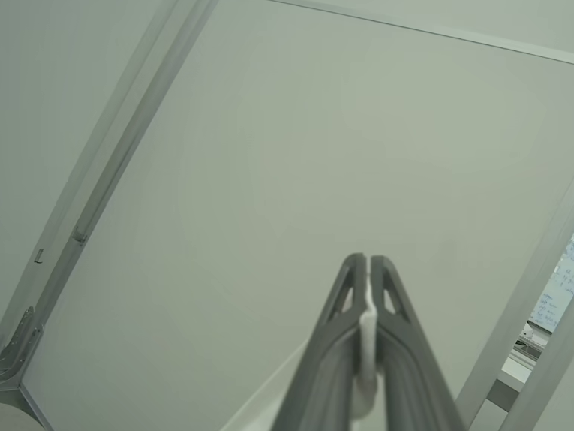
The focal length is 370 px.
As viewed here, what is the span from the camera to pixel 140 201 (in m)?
0.97

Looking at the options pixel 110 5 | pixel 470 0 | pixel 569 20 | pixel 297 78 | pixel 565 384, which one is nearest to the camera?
pixel 565 384

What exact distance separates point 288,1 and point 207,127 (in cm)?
33.5

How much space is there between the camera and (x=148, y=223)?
0.94 m

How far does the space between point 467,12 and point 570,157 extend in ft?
1.05

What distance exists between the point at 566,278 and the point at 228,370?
60.0 cm

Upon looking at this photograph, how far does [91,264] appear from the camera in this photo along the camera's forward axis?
40.16 inches

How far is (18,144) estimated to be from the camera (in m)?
0.91

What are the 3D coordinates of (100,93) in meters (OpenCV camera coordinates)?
(-0.445, -0.294, 1.004)

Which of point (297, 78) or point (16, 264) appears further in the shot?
point (16, 264)

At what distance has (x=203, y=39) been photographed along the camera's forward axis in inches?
38.65

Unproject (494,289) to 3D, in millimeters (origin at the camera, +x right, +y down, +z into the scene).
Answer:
(300, 108, 494)

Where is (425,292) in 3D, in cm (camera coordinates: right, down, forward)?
(21.5, 12.1, 54.9)

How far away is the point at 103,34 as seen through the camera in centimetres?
96.5

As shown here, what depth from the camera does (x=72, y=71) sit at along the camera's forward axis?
94.4 centimetres

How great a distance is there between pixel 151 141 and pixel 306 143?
17.65 inches

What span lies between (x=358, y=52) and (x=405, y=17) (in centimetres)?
10.7

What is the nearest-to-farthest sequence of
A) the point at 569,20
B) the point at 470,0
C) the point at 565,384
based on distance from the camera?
the point at 565,384 → the point at 569,20 → the point at 470,0

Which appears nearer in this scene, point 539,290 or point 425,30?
point 539,290

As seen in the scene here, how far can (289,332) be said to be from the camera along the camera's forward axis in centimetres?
66.9

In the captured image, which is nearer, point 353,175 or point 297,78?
point 353,175

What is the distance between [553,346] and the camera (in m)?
0.43

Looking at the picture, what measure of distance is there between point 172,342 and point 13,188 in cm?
50.4
